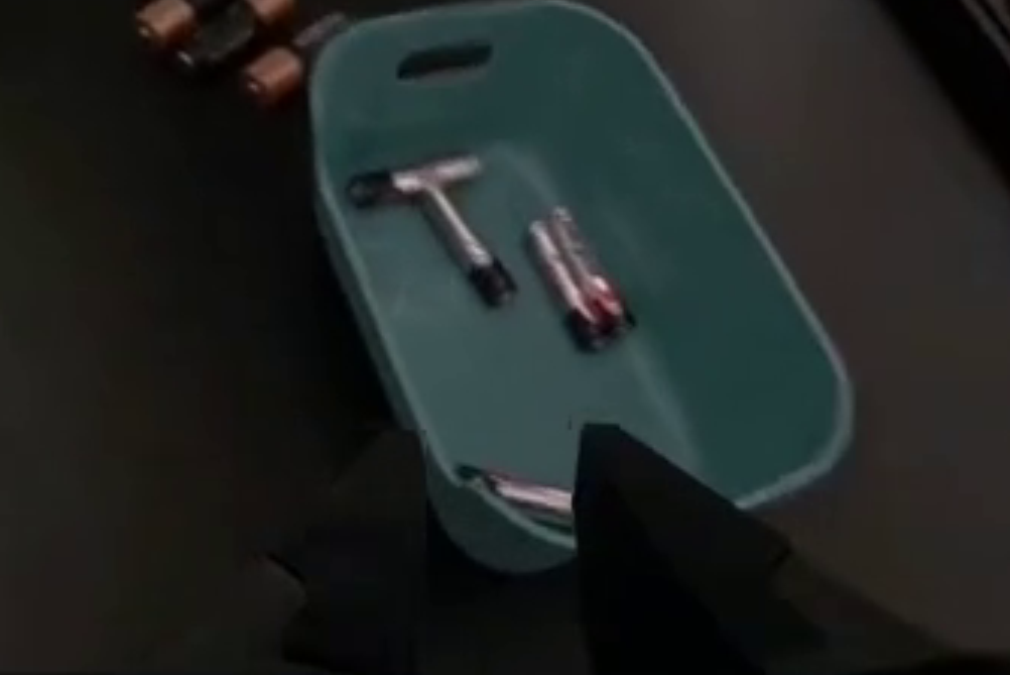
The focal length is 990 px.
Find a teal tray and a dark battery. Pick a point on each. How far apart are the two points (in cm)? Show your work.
Teal tray: pixel (515, 83), depth ≈ 31.0 cm
Dark battery: pixel (167, 19), depth ≈ 32.5 cm
Offset across the image ≈ 11.5 cm
Depth offset = 32.5 - 31.0 = 1.5 cm
Total distance = sqrt(offset across the image^2 + depth offset^2) = sqrt(11.5^2 + 1.5^2) = 11.6 cm
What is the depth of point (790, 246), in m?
0.35
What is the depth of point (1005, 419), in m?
0.33
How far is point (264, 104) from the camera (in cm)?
32.7
